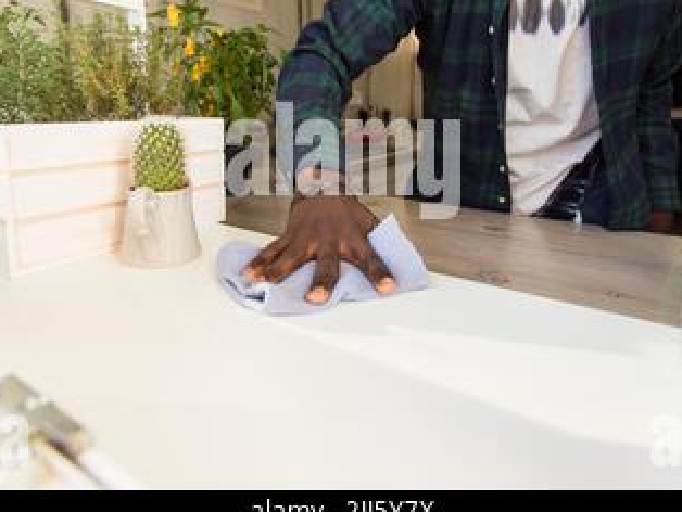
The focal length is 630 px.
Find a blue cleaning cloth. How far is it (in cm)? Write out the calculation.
Pixel: (302, 278)
Endpoints: (224, 287), (424, 265)
Size in the image = √((424 − 224)² + (287 − 265)²) = 201 px
Actual size ≈ 22.1 cm
Depth = focal length × actual size / size in the image = 630 × 22.1 / 201 = 69.3 cm
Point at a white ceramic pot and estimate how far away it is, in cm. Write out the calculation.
Pixel: (159, 231)
Endpoints: (148, 267), (170, 192)
Size in the image = √((170 − 148)² + (267 − 192)²) = 78 px
Actual size ≈ 9.4 cm
Depth = focal length × actual size / size in the image = 630 × 9.4 / 78 = 75.9 cm
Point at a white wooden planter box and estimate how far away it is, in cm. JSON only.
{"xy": [61, 187], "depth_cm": 75.2}
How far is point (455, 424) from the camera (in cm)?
47.2
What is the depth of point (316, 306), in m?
0.638
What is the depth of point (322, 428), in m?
0.463
